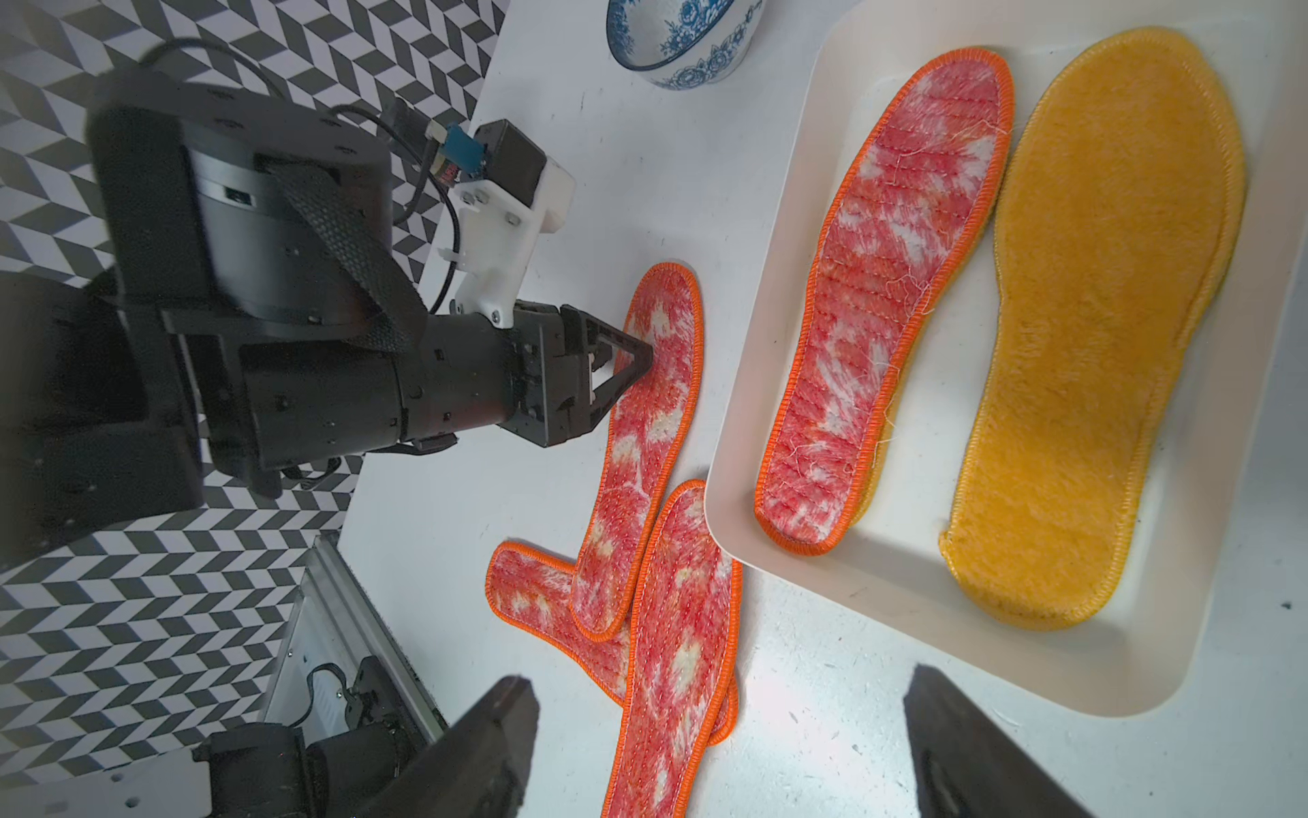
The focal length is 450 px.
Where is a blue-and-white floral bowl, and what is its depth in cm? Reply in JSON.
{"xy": [692, 46], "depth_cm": 28.1}
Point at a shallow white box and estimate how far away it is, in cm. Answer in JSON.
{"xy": [1110, 669], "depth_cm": 17.2}
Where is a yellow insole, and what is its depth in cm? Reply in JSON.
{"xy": [1124, 185], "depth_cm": 18.7}
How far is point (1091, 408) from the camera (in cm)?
18.2
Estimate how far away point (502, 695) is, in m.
0.084
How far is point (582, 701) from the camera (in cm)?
32.2
